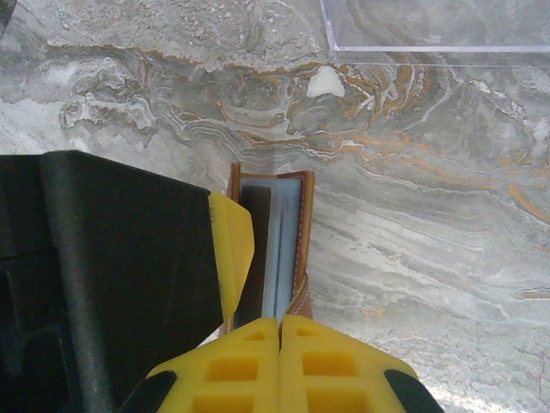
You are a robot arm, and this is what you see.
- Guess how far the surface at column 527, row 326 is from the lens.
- That's 15.1 cm.
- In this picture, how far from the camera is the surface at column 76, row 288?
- Around 6.7 cm.
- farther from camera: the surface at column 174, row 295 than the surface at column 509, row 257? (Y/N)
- N
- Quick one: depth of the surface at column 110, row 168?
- Around 7.1 cm.
